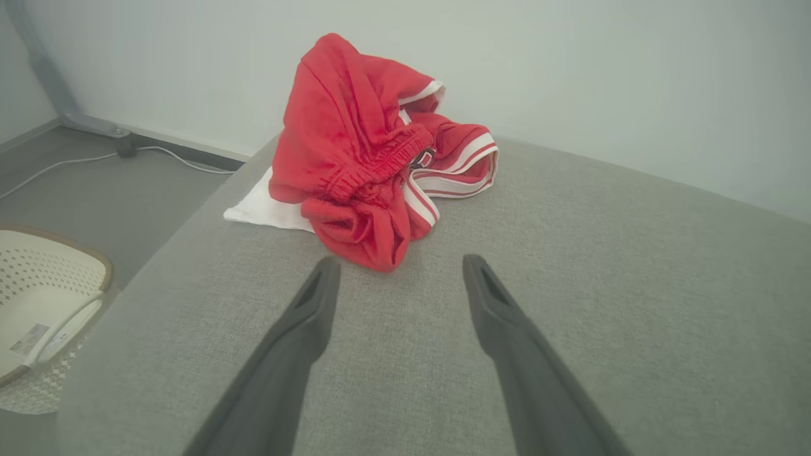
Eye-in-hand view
the red garment width estimate	15.4 cm
viewer distance to the red garment	25.2 cm
